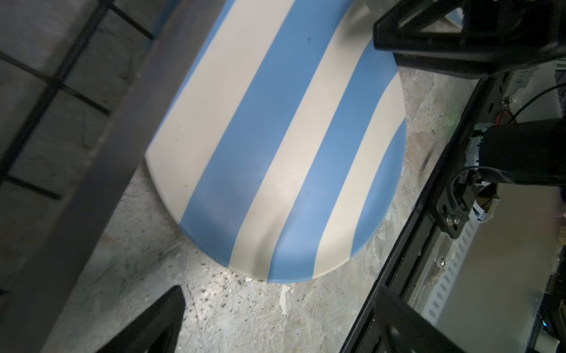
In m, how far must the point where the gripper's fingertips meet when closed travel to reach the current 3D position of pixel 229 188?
0.061

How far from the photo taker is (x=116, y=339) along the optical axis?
2.43 inches

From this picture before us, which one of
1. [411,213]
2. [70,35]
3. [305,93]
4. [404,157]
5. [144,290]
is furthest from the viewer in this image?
[411,213]

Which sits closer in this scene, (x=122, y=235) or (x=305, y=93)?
(x=122, y=235)

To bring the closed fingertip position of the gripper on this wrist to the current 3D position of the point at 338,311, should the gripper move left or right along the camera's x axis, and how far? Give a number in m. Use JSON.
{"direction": "right", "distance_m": 0.053}

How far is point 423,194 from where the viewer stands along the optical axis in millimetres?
220

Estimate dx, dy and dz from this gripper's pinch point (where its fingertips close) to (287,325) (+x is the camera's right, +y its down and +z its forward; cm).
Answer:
(0.7, 5.6, 6.0)

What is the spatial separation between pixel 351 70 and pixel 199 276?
0.175 meters

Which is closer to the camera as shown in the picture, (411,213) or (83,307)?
(83,307)

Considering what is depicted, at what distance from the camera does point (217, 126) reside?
0.382ft

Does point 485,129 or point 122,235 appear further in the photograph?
point 485,129

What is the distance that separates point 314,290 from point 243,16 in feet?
0.621

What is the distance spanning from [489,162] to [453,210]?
62mm

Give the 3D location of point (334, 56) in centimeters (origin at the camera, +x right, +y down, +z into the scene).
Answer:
(4.1, -8.6, 14.6)

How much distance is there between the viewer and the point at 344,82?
0.152 m

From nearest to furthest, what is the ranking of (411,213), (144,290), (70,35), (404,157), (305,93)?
(70,35) → (144,290) → (305,93) → (404,157) → (411,213)

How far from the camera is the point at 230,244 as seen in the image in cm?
12.3

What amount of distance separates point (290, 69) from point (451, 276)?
1.008ft

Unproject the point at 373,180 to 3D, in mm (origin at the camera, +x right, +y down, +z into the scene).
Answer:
(84, 0, 175)

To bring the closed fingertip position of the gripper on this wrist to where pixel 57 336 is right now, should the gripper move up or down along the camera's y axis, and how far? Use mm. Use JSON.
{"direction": "down", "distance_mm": 21}

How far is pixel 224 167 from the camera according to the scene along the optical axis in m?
0.119

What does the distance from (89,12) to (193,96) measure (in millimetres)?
52

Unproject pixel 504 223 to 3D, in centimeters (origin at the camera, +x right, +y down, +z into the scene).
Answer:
(36.0, 6.4, 31.5)

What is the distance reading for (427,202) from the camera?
22.5 centimetres

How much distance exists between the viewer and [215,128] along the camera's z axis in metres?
0.116

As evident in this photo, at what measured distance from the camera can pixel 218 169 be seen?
118 mm

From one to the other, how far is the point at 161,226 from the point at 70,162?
4.9 centimetres
